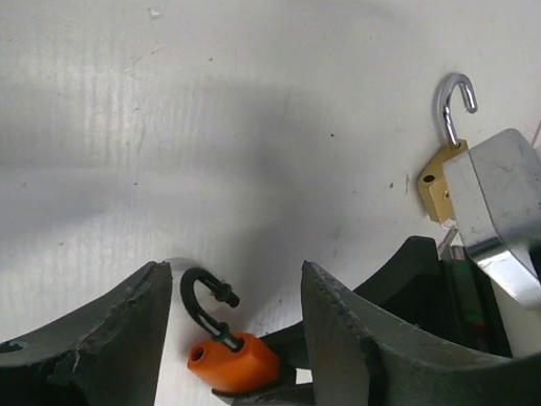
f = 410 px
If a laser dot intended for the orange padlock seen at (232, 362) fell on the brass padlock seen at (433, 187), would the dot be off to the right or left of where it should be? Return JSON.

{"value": "right"}

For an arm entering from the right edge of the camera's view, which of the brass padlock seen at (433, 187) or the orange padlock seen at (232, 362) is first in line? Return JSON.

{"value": "the brass padlock"}

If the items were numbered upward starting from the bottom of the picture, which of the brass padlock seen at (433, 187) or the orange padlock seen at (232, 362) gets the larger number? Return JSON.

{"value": "the brass padlock"}

